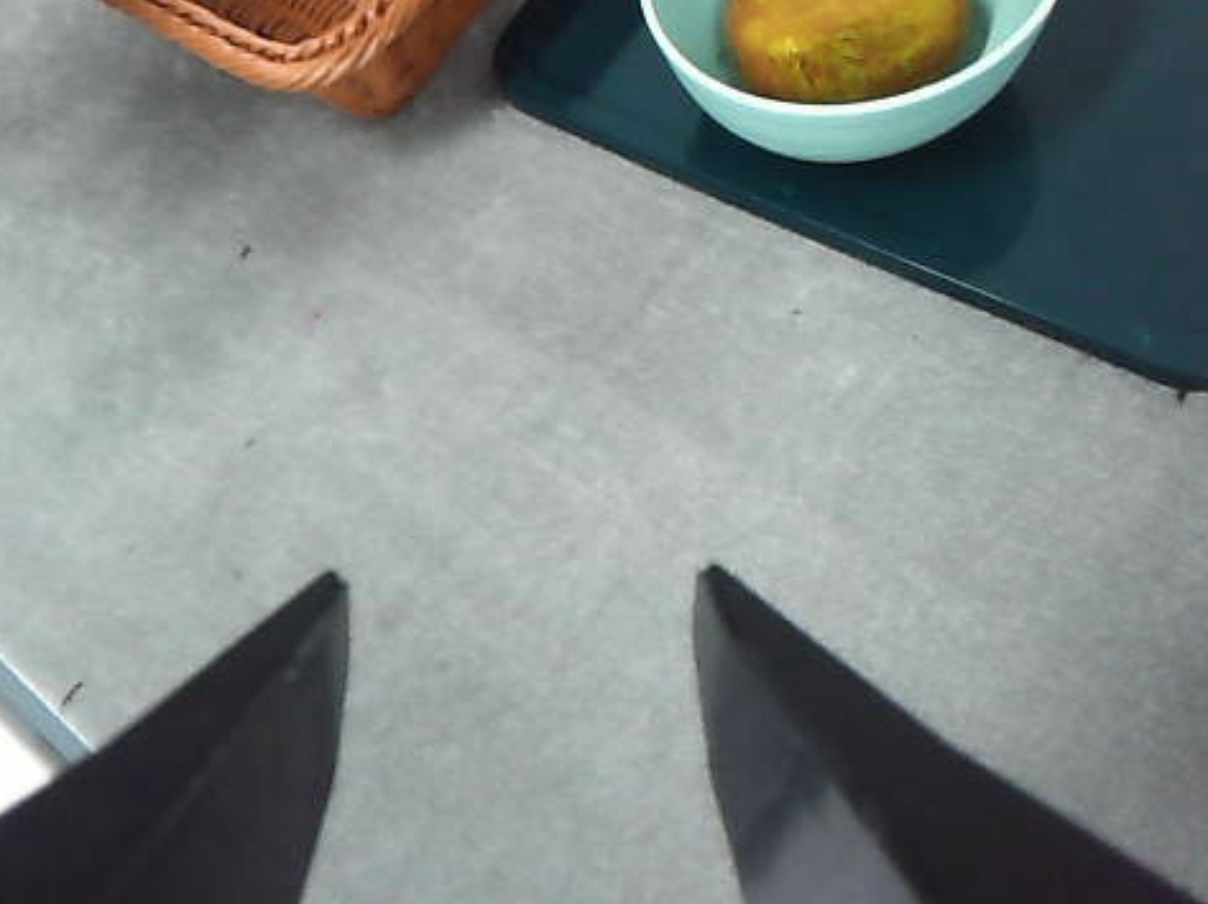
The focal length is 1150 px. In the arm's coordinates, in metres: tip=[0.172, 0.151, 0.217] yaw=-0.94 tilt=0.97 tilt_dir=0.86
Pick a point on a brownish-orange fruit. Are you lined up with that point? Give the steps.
Brownish-orange fruit: pixel (849, 11)
Spot straight below the gripper: (764, 866)
Gap right in the image ≈ 0.057 m
Gap up in the image ≈ 0.220 m
Image right, in the arm's axes = (cos(yaw), sin(yaw)) = (cos(-0.94), sin(-0.94)) = (0.590, -0.808)
Image up, in the arm's axes = (-sin(yaw), cos(yaw)) = (0.808, 0.590)
Move = gap right · image right + gap up · image up = 0.057 · (0.590, -0.808) + 0.220 · (0.808, 0.590) = (0.211, 0.084) m
Goal = tip + move = (0.172, 0.151) + (0.211, 0.084) = (0.383, 0.235) m
Distance to move = √(0.211² + 0.084²) = 0.227 m
Lined up (within 0.02 m)? 0.227 ≥ 0.02, so no
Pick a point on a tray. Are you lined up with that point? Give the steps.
Tray: pixel (1135, 208)
Spot straight below the gripper: (764, 866)
Gap right in the image ≈ 0.125 m
Gap up in the image ≈ 0.168 m
Image right, in the arm's axes = (cos(yaw), sin(yaw)) = (cos(-0.94), sin(-0.94)) = (0.590, -0.808)
Image up, in the arm's axes = (-sin(yaw), cos(yaw)) = (0.808, 0.590)
Move = gap right · image right + gap up · image up = 0.125 · (0.590, -0.808) + 0.168 · (0.808, 0.590) = (0.209, -0.002) m
Goal = tip + move = (0.172, 0.151) + (0.209, -0.002) = (0.381, 0.149) m
Distance to move = √(0.209² + (-0.002)²) = 0.209 m
Lined up (within 0.02 m)? 0.209 ≥ 0.02, so no
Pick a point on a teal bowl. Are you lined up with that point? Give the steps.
Teal bowl: pixel (713, 21)
Spot straight below the gripper: (764, 866)
Gap right in the image ≈ 0.016 m (as if seen from straight overhead; perspective puts the point's pixel left of the landing spot)
Gap up in the image ≈ 0.244 m
Image right, in the arm's axes = (cos(yaw), sin(yaw)) = (cos(-0.94), sin(-0.94)) = (0.590, -0.808)
Image up, in the arm's axes = (-sin(yaw), cos(yaw)) = (0.808, 0.590)
Move = gap right · image right + gap up · image up = 0.016 · (0.590, -0.808) + 0.244 · (0.808, 0.590) = (0.207, 0.131) m
Goal = tip + move = (0.172, 0.151) + (0.207, 0.131) = (0.379, 0.282) m
Distance to move = √(0.207² + 0.131²) = 0.245 m
Lined up (within 0.02 m)? 0.245 ≥ 0.02, so no
